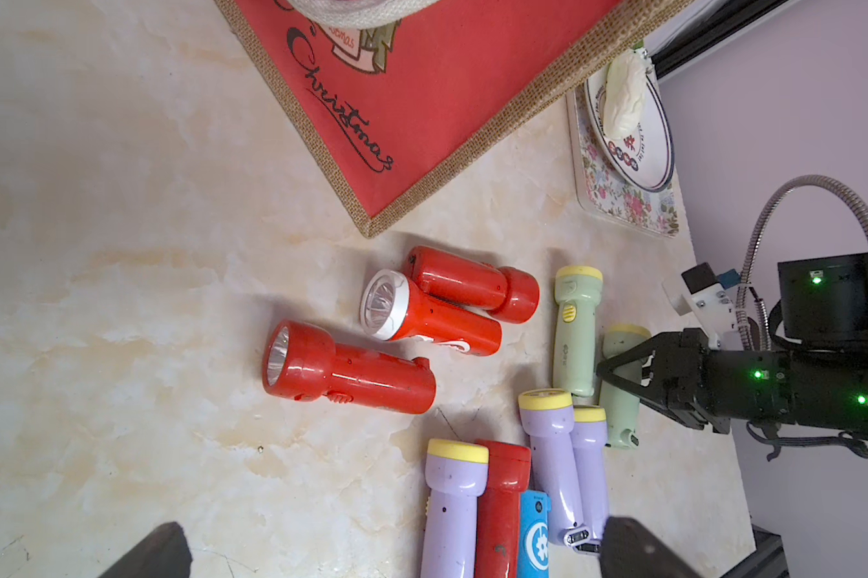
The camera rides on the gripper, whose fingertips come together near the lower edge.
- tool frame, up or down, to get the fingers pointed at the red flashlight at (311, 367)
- For pointing at the red flashlight at (311, 367), the required vertical shift in the tool frame is down.
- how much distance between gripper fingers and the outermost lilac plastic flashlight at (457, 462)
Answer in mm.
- About 225 millimeters from the outermost lilac plastic flashlight at (457, 462).
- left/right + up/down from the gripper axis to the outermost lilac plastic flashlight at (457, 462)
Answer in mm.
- To line the gripper up with the outermost lilac plastic flashlight at (457, 462) in its own frame, it should move 47 millimeters right and 145 millimeters down.
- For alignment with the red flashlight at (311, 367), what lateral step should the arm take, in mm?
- Looks like 48 millimeters left.
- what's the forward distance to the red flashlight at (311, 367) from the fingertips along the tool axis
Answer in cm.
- 15.2 centimeters ahead.
